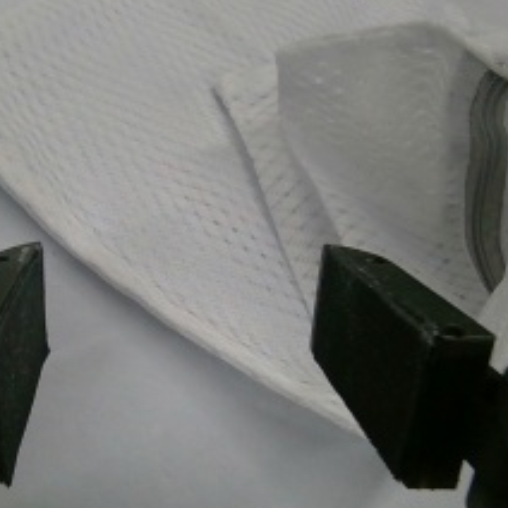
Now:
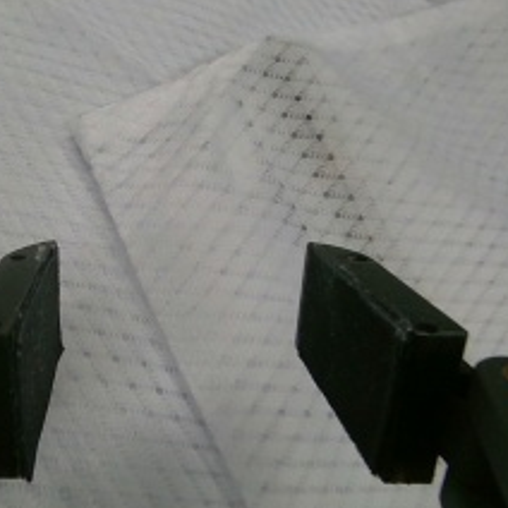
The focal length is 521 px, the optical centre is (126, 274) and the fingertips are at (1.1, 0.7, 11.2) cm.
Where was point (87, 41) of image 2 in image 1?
[219, 25]
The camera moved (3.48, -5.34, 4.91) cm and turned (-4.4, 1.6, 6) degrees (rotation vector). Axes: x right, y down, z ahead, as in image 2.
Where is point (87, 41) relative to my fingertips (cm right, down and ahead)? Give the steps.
Match in image 1: (219, 25)
Lens distortion: small
Corrected for the turn = (219, 25) rotated by (4.4, -1.6, -6) degrees = (178, -33)
Parallax in x = 178 - 87 = 91 px
Pixels from centre = 178 - 126 = 52 px
Depth = (focal length · move right - pixels from centre · move ahead) / parallax = (521 · 3.48 - 52 · 4.91) / 91 = (1813.08 - 255.32) / 91 = 1557.76 / 91 = 17.1 cm
Right of the camera = (x - centre x) · depth / focal length = (87 - 126) · 17.1 / 521 = -1.3 cm
Down from the camera = (y - centre y) · depth / focal length = (41 - 274) · 17.1 / 521 = -7.6 cm
Offset = (right, down, depth) - fingertips = (-1.3, -7.6, 17.1) - (1.1, 0.7, 11.2) = (-2.4, -8.3, 5.9) cm
If I closed now, would that point be between the fingertips? no
